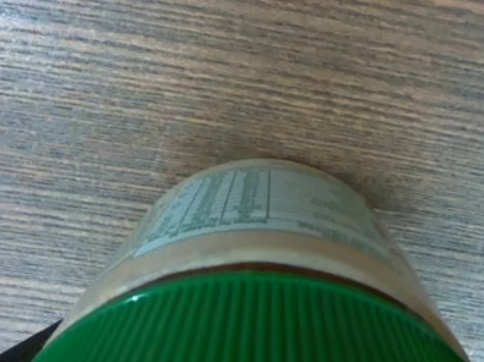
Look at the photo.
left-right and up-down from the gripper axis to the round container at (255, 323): left 0 cm, up 3 cm
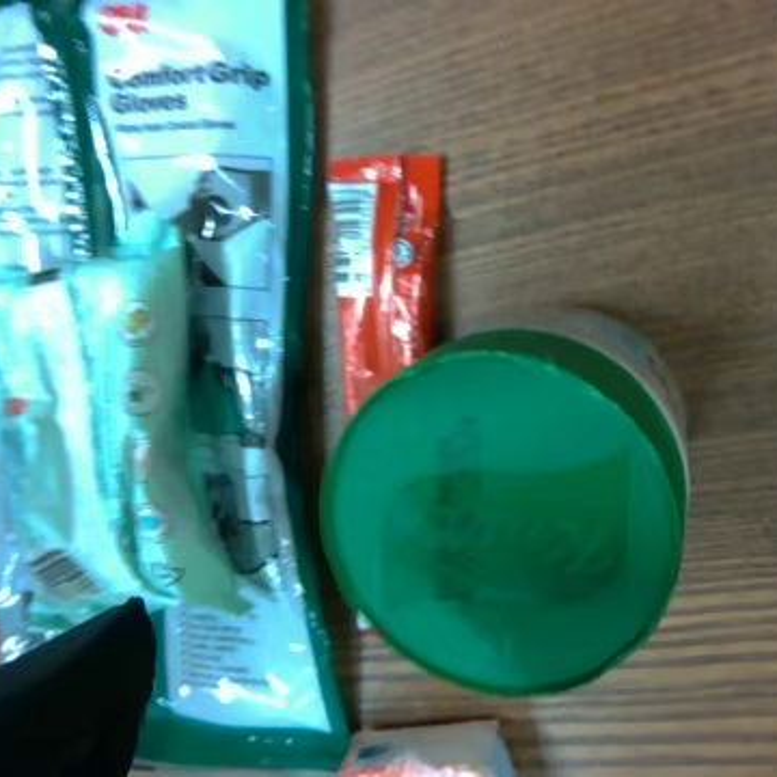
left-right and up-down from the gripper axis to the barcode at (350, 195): left 4 cm, up 4 cm
